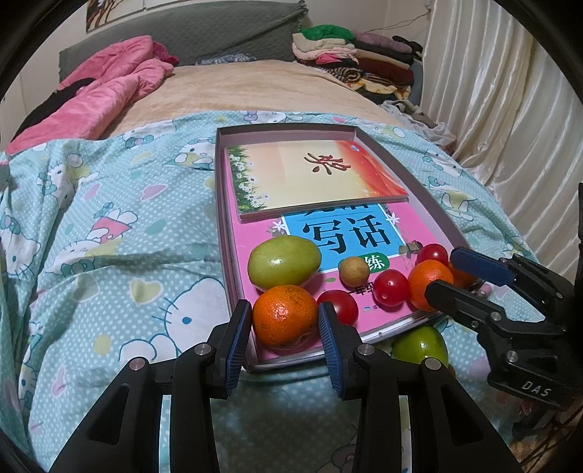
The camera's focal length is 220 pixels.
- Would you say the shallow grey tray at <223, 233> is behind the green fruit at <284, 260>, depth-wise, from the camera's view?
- Yes.
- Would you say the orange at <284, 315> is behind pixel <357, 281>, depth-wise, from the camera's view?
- No.
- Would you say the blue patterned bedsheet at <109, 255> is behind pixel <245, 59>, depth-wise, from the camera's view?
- No.
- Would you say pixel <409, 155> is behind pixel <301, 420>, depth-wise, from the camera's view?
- Yes.
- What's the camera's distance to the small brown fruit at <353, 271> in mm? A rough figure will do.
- 161 mm.
